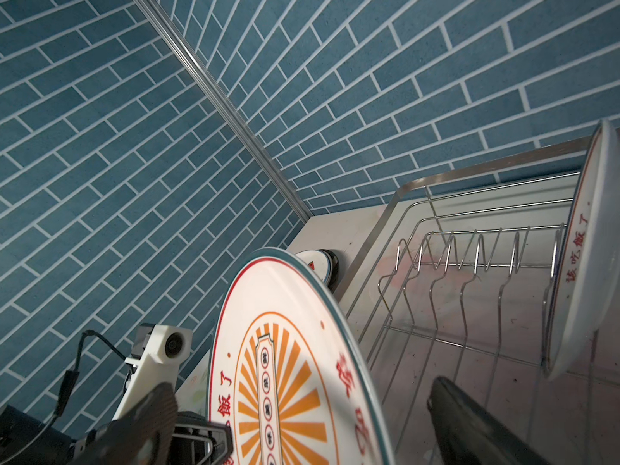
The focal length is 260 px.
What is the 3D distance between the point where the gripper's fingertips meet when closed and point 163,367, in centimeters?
17.9

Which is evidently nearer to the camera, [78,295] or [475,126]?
[475,126]

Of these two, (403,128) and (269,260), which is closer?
(269,260)

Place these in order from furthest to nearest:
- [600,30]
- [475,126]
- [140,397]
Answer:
[475,126], [600,30], [140,397]

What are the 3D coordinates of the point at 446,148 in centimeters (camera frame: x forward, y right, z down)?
(50.6, 25.4, -14.6)

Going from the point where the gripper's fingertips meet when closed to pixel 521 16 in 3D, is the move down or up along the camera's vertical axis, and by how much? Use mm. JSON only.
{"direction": "up", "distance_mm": 303}

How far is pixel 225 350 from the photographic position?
0.641 ft

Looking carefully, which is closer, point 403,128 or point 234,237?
point 403,128

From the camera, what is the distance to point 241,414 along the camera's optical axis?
0.168 metres

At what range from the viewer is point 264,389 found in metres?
0.151

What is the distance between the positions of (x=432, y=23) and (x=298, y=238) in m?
0.573

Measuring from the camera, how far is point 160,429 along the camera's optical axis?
7.8 centimetres

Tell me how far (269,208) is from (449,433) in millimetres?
822

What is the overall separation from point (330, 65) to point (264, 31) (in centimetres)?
16.5

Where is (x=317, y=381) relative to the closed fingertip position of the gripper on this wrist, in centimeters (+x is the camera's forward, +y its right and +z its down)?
(1.8, 0.8, 0.6)

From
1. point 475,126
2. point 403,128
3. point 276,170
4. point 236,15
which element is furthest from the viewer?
point 276,170

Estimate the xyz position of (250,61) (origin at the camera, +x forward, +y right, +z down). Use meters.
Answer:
(0.634, -0.142, -0.381)

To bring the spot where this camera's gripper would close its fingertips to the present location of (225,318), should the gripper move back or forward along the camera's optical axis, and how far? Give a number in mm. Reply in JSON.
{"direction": "forward", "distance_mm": 108}

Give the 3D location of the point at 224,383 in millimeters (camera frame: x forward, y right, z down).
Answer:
(191, -65, 107)

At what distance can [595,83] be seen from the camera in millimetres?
346

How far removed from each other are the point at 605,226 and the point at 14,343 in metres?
0.862

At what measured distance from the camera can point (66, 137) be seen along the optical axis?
1.868ft

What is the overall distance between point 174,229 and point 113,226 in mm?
134

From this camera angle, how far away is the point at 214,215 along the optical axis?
2.483ft

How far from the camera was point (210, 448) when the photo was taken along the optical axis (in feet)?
0.555

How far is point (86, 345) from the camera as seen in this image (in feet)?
1.843

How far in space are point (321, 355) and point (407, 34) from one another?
18.86 inches
